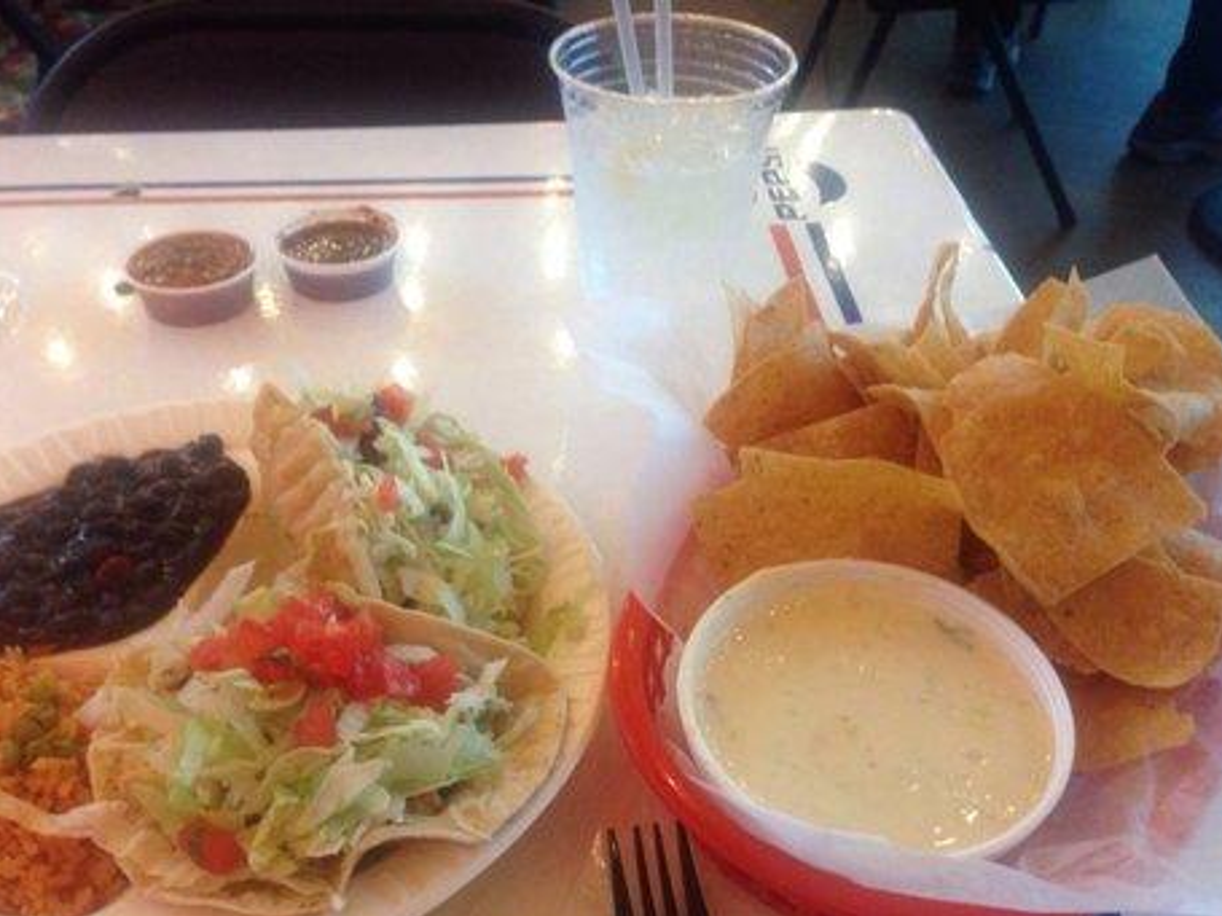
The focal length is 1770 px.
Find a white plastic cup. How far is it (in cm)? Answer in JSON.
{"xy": [906, 592], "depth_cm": 53.2}
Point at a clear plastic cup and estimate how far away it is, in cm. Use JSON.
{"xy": [667, 149], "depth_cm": 68.7}
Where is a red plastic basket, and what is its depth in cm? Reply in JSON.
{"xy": [764, 858], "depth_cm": 46.3}
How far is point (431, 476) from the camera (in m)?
0.59
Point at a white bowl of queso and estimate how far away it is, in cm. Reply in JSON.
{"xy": [874, 710], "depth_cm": 50.0}
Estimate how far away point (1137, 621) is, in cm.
51.4
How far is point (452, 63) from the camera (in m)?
0.95
